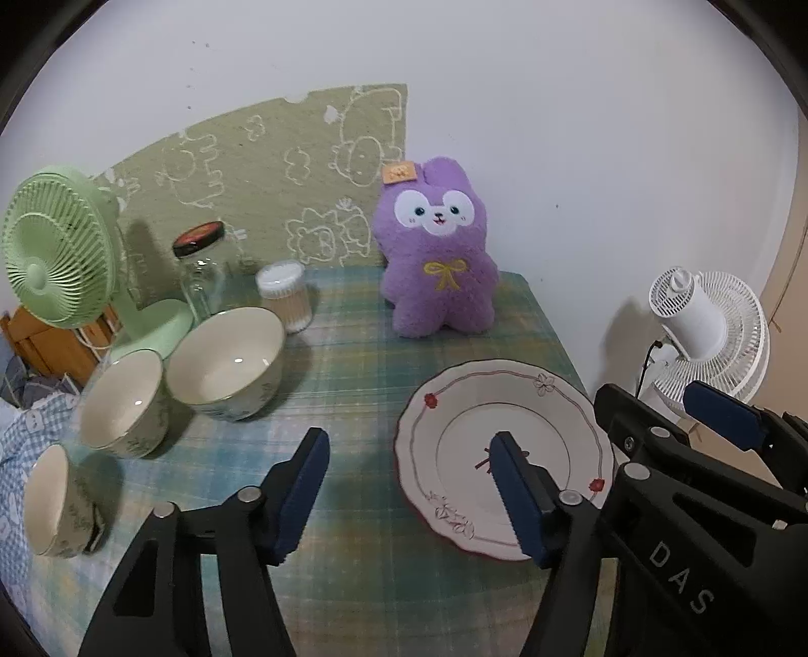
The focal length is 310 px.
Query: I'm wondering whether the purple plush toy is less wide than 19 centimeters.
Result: yes
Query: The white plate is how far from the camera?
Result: about 25.9 centimeters
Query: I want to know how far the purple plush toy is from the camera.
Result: about 31.6 centimeters
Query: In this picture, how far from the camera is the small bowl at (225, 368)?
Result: about 28.1 centimeters
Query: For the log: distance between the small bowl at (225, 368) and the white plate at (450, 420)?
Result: about 22.8 centimeters
